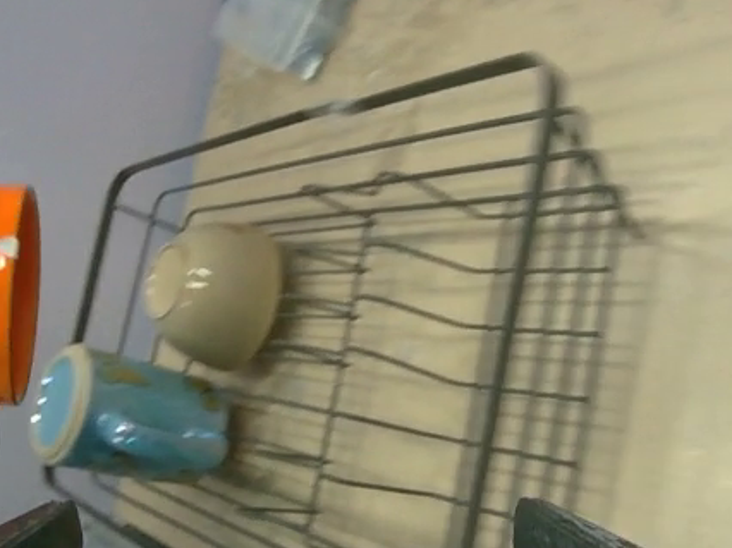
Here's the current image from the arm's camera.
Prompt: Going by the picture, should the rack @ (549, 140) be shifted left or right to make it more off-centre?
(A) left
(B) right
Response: (B) right

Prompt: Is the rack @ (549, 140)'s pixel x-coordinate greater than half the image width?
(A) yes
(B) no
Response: (A) yes

